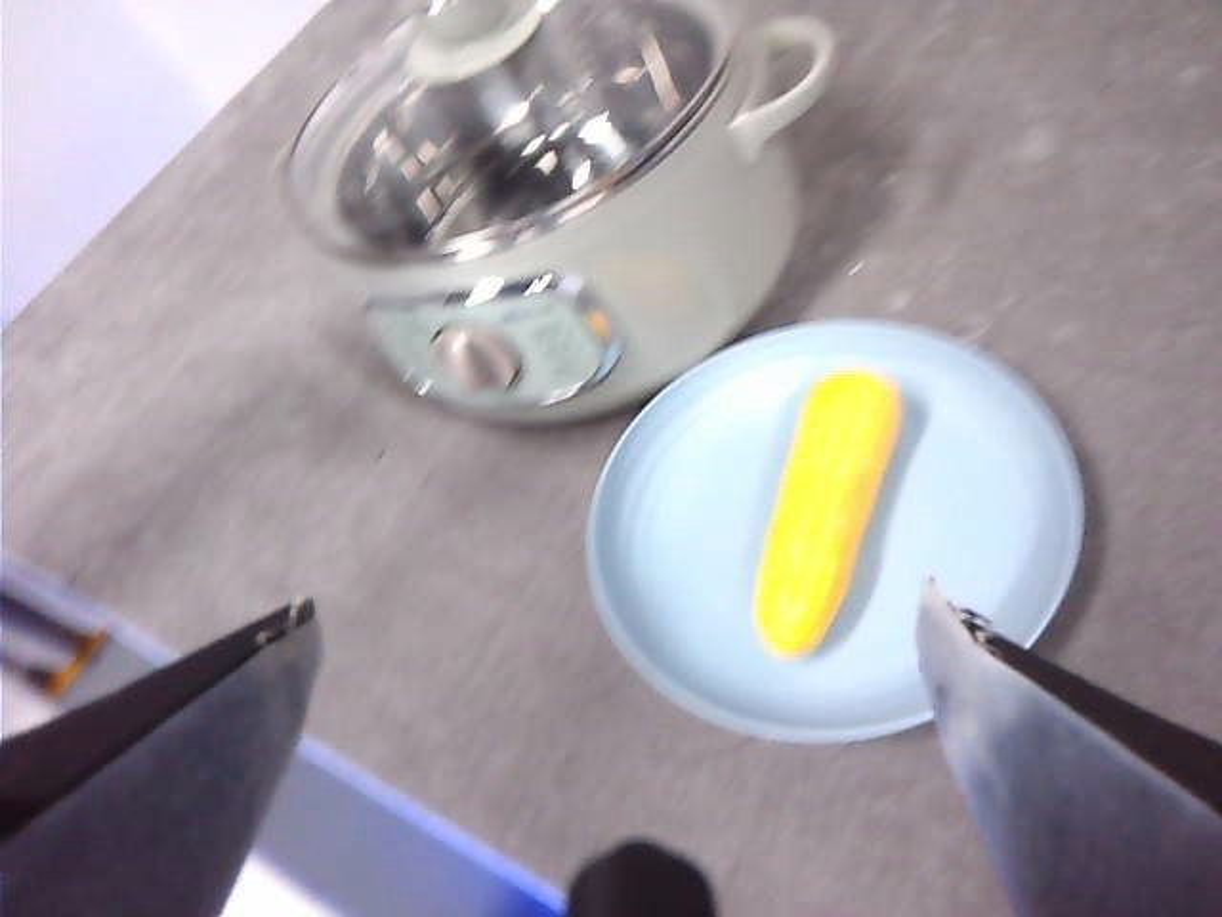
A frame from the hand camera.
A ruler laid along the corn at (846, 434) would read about 12.6 centimeters.
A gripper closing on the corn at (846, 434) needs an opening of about 3.7 centimeters.
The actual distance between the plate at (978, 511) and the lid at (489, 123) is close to 34.7 centimeters.
